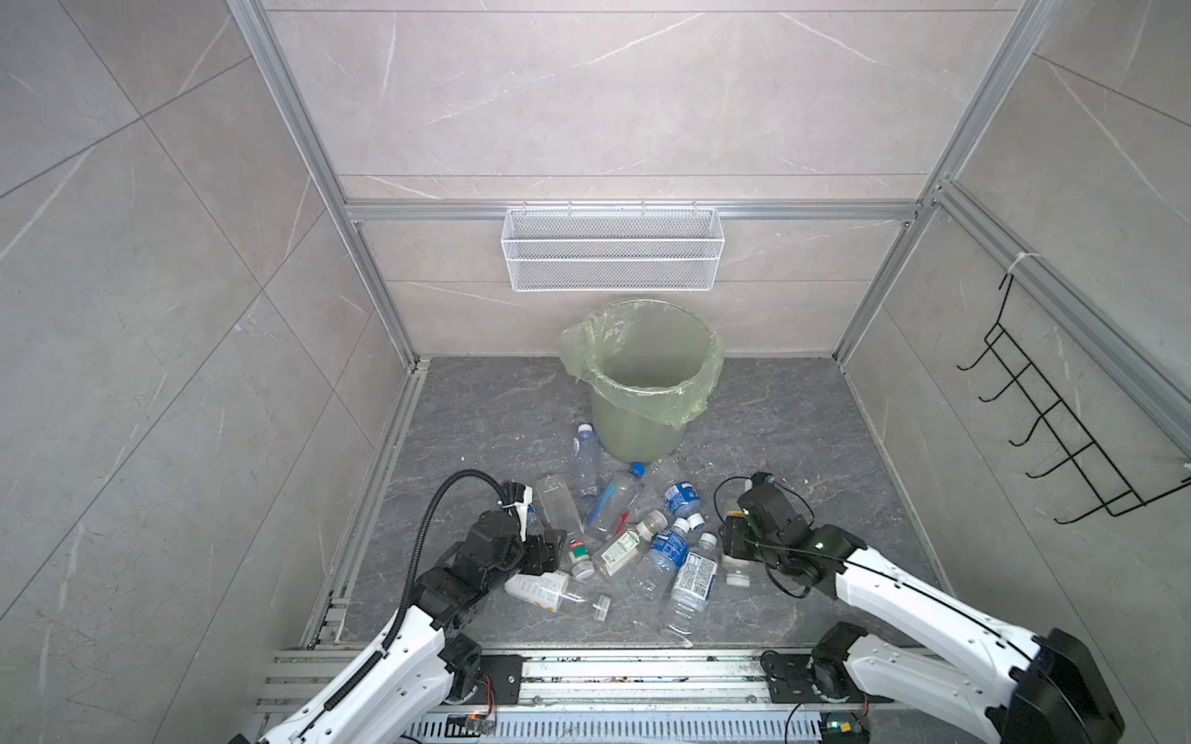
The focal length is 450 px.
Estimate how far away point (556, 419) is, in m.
1.10
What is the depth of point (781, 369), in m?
1.21
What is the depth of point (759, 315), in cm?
116.2
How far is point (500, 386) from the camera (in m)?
1.17
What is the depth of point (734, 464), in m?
1.02
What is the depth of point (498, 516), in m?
0.64
